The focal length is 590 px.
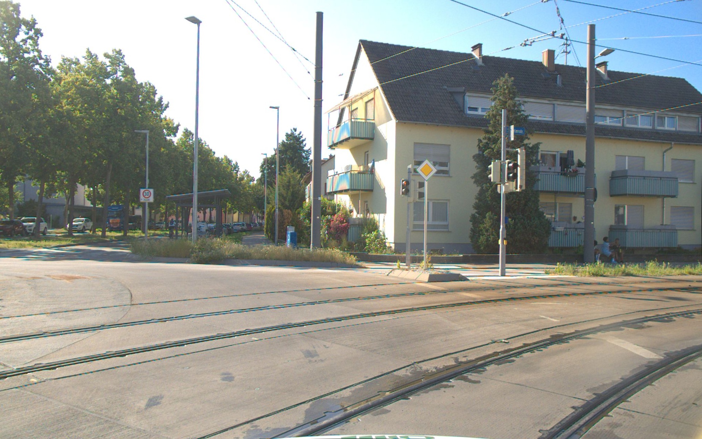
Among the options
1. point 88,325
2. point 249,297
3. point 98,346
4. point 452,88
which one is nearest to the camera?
point 98,346

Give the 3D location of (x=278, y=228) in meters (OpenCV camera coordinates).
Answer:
(-5.08, 0.77, 38.38)

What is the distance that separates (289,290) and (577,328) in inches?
223

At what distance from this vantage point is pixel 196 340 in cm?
716

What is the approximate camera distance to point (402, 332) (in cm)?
797

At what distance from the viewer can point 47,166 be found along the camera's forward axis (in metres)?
41.0

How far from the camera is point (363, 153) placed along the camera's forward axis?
35059 mm

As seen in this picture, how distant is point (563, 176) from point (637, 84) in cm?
1369

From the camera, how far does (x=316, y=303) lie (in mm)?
10456

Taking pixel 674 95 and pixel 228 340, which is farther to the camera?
pixel 674 95

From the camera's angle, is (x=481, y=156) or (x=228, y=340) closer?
(x=228, y=340)

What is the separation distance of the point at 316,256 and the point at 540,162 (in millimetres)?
15879

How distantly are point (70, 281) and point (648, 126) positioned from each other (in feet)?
112

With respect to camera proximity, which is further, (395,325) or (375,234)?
(375,234)

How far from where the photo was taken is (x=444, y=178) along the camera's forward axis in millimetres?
30834

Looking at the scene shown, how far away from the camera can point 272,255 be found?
21.0 metres

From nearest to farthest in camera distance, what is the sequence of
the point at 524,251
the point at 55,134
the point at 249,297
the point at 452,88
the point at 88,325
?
the point at 88,325
the point at 249,297
the point at 524,251
the point at 452,88
the point at 55,134

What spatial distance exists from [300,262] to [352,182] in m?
12.6

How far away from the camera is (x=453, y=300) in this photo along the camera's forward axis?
441 inches

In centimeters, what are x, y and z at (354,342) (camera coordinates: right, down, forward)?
(-3, 147, 722)

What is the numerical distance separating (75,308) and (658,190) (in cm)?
3265

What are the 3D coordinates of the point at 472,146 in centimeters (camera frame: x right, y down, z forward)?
(616, -350, 3137)

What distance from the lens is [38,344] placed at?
21.8ft
